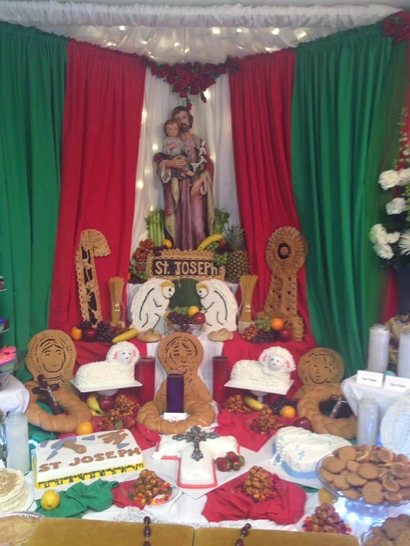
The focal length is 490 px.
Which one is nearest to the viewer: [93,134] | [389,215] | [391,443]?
[391,443]

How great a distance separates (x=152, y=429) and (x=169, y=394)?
0.25m

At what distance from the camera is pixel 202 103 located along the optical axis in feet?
14.9

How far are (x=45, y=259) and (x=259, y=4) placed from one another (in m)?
2.34

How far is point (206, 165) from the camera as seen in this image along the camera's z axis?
4.35 meters

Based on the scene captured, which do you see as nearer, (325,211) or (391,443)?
(391,443)

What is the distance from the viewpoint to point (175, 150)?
429 centimetres

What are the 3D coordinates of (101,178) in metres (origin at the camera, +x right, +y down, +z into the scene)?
(-0.86, -0.78, 4.05)

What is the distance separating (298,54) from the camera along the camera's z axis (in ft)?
12.5

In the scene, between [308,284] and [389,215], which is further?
[308,284]

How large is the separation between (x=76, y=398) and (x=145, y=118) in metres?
2.56

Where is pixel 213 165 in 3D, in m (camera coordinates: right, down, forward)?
(0.07, -0.98, 4.46)

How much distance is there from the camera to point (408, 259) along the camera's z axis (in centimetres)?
320

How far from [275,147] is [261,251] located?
34.1 inches

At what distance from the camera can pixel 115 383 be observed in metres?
3.35

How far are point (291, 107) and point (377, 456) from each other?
2.70 m

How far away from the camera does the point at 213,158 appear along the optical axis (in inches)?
180

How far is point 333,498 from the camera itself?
7.59ft

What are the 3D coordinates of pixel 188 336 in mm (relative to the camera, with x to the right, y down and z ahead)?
(-119, 452, 3469)

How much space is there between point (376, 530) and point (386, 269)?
6.31 ft

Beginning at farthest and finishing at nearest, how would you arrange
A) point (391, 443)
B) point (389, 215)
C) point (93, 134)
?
1. point (93, 134)
2. point (389, 215)
3. point (391, 443)

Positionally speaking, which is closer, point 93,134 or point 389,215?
point 389,215

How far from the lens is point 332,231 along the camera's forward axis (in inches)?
142
